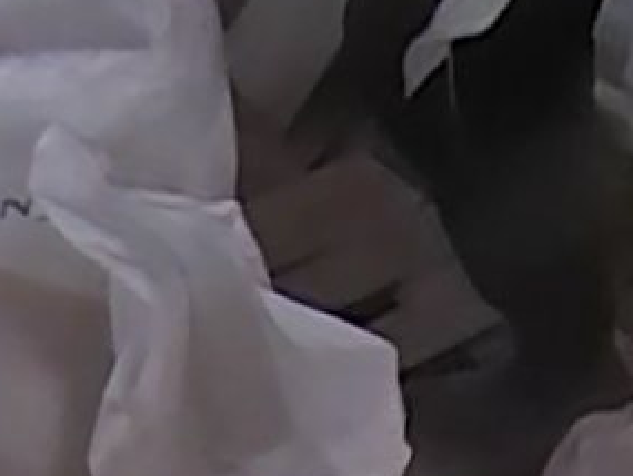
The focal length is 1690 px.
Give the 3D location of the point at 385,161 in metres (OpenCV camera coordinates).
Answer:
(0.079, -0.089, 1.993)

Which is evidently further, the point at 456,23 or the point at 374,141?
the point at 374,141

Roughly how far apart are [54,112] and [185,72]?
0.149m

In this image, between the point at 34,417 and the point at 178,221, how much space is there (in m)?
0.339

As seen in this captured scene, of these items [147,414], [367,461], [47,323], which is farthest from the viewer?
[47,323]

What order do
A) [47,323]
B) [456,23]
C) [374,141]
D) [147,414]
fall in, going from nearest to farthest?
1. [147,414]
2. [47,323]
3. [456,23]
4. [374,141]

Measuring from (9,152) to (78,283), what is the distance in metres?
0.119

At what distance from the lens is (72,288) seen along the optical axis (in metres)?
1.265

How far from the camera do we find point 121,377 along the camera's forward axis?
0.982m

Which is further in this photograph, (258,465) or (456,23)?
(456,23)

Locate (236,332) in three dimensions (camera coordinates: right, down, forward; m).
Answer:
(-0.049, 0.057, 1.034)

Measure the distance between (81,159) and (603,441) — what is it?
0.418 meters

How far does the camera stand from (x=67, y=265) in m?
1.256

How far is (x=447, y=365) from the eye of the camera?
1.854 metres

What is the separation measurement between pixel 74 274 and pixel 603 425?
39.5 cm

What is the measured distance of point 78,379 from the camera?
1.297 meters

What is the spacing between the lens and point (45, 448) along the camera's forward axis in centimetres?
135.5

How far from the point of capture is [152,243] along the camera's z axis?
3.436 ft

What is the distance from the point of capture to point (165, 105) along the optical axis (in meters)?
1.244

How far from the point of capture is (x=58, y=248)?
4.126 feet

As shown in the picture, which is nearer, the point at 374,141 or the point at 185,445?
the point at 185,445

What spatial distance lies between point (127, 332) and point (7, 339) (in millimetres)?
332

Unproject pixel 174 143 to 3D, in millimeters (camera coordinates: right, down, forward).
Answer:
(-103, -69, 1228)
